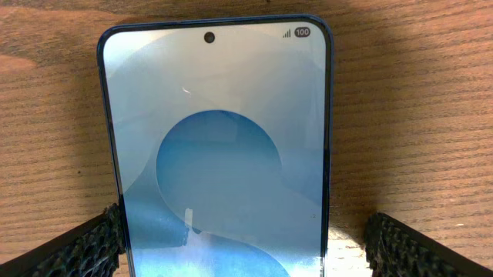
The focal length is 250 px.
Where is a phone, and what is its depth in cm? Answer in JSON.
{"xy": [216, 84], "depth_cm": 8.1}
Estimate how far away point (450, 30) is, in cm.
8.1
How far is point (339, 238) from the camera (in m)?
0.098
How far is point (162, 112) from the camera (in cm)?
8.4
